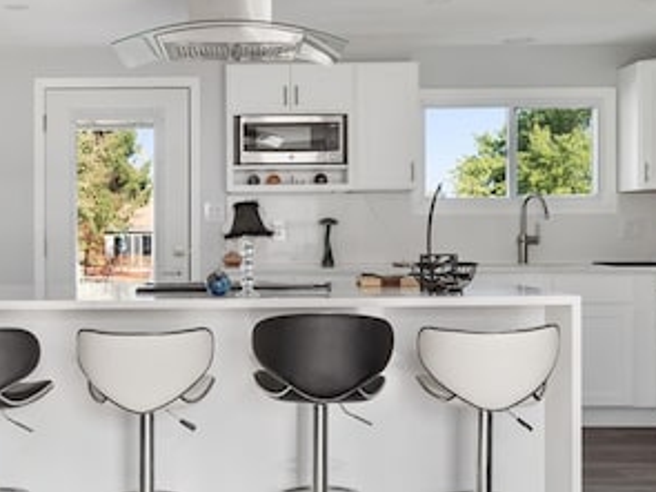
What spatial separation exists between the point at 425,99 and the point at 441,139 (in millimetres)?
281

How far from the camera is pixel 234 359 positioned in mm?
4007

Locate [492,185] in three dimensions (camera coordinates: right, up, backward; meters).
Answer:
(1.05, 0.38, -7.30)

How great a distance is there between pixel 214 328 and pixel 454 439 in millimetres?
998

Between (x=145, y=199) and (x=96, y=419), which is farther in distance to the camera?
(x=145, y=199)

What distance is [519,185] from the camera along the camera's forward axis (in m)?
7.30

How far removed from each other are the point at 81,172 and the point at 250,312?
331 centimetres

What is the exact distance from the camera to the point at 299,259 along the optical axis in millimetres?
7039

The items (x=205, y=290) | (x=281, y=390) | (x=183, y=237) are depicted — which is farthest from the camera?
(x=183, y=237)

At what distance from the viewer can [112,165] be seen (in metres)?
7.06

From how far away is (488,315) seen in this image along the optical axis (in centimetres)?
419

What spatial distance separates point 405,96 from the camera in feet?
22.6

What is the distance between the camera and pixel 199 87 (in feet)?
23.0

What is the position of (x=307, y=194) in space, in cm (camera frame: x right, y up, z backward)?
(-13, 32, -703)

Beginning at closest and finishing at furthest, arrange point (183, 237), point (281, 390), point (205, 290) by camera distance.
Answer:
point (281, 390) → point (205, 290) → point (183, 237)

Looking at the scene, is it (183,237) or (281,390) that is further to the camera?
(183,237)

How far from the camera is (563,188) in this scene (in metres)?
7.33

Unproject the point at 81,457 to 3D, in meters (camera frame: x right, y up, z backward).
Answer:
(-0.92, -0.79, -3.97)

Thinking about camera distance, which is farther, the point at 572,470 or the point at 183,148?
the point at 183,148

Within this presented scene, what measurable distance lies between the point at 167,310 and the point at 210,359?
47cm

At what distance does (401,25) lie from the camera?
6499 mm

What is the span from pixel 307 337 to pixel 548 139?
423 centimetres

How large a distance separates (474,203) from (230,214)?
159cm
